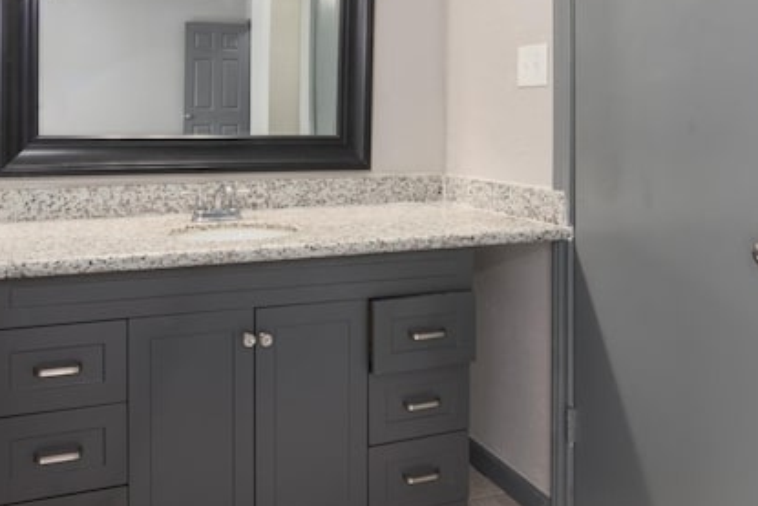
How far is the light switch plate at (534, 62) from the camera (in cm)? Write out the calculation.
Edges: (532, 44), (532, 87)
Physical size ≈ 12.0 cm
Size in the image = 87 − 44 = 43 px
Focal length ≈ 740 px
Distance from the camera = focal length × physical size / size in the image = 740 × 12.0 / 43 = 206.5 cm
